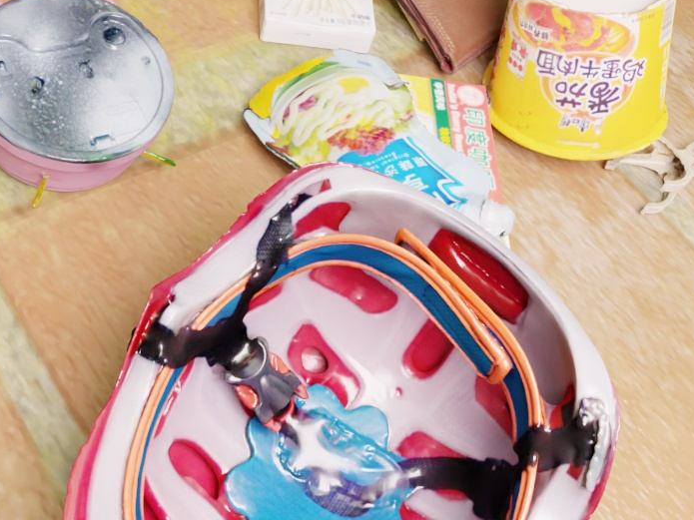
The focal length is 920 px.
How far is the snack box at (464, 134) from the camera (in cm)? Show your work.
Opposite edges: (400, 74), (501, 187)
True span ~ 10.3 cm
Apparent span = sqrt((501 - 400)**2 + (187 - 74)**2) = 152 px
Distance = focal length * true span / apparent span = 920 * 10.3 / 152 = 62.3 cm
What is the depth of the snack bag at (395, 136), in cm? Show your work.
Opposite edges: (244, 115), (513, 213)
True span ~ 18.1 cm
Apparent span = sqrt((513 - 244)**2 + (213 - 115)**2) = 286 px
Distance = focal length * true span / apparent span = 920 * 18.1 / 286 = 58.2 cm
